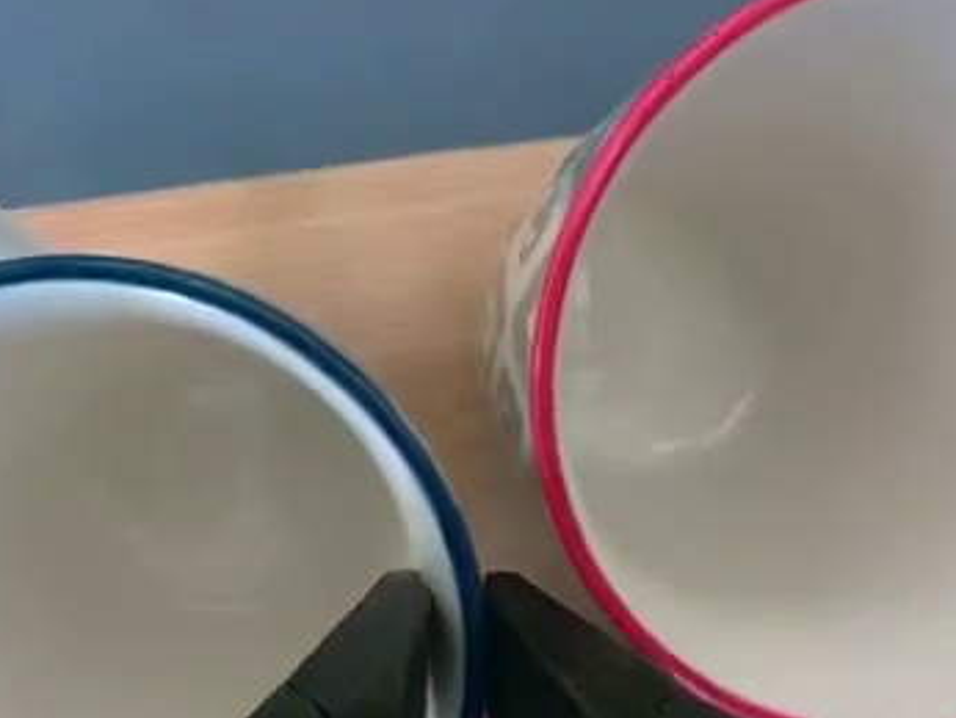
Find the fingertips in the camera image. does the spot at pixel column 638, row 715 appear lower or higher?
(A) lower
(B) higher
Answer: (A) lower
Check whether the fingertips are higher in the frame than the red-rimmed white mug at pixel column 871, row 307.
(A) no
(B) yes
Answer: (A) no
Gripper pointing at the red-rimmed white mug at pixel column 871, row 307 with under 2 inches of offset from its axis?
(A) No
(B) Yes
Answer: (A) No
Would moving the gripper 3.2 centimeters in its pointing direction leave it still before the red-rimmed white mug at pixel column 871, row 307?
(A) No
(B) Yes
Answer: (B) Yes
